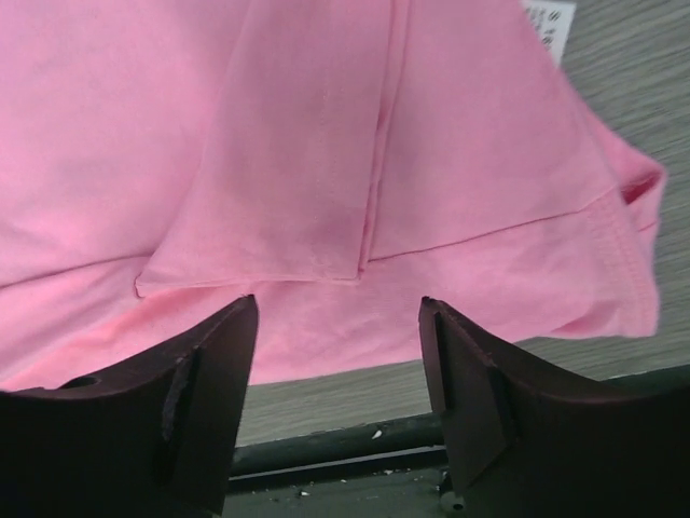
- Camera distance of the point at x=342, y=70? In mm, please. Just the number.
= 160
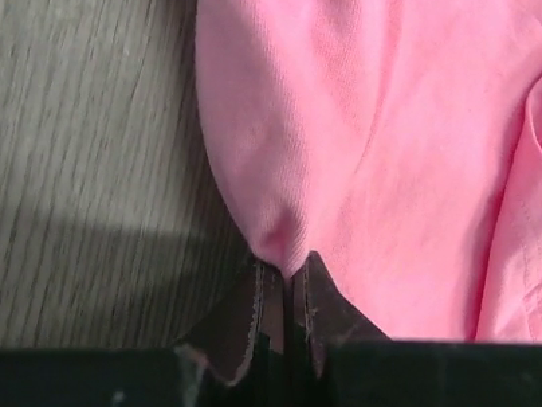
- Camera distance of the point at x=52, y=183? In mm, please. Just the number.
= 120
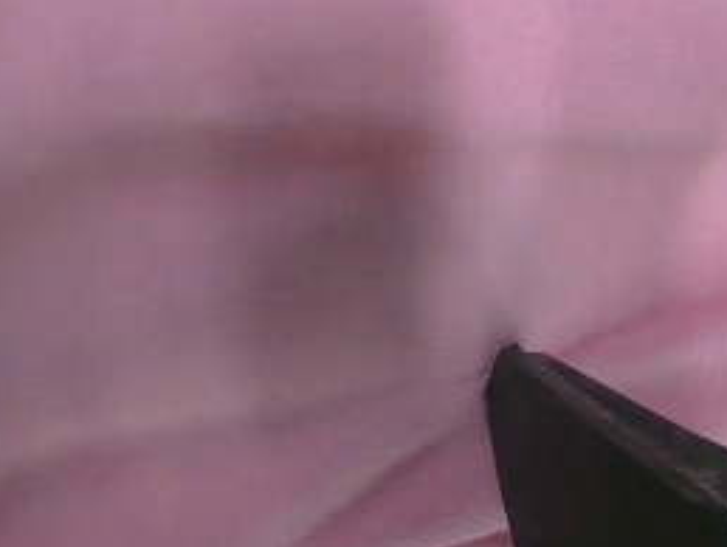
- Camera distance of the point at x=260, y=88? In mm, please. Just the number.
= 136
